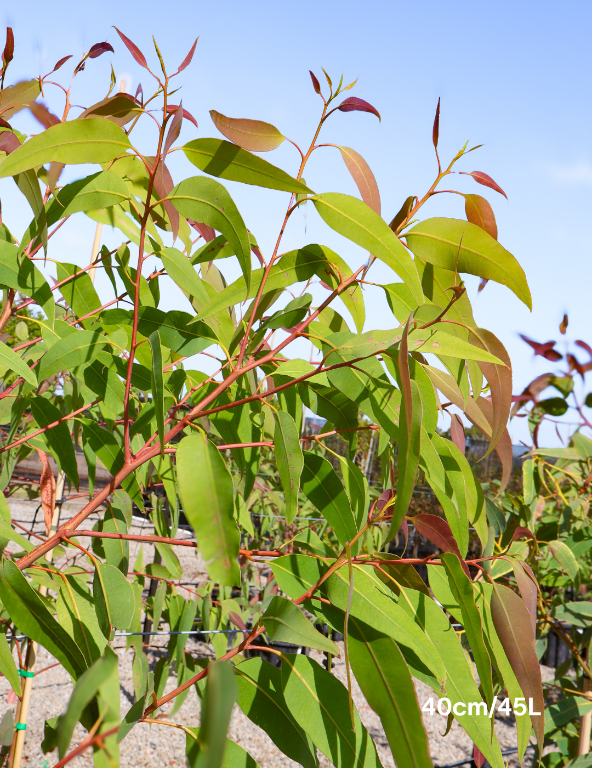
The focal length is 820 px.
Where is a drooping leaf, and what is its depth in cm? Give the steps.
Position in the image: (519, 650)
Edges: (501, 585), (540, 748)
Size in pixels = √((540 − 501)² + (748 − 585)²) = 168 px
Real size ≈ 13.6 cm
Depth = focal length × real size / size in pixels = 820 × 13.6 / 168 = 66.4 cm
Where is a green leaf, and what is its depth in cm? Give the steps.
Position in the image: (363, 608)
Edges: (283, 556), (446, 673)
Size in pixels = √((446 − 283)² + (673 − 556)²) = 201 px
Real size ≈ 14.4 cm
Depth = focal length × real size / size in pixels = 820 × 14.4 / 201 = 58.7 cm
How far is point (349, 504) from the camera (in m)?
0.687
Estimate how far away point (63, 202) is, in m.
0.652
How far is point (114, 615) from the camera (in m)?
0.657
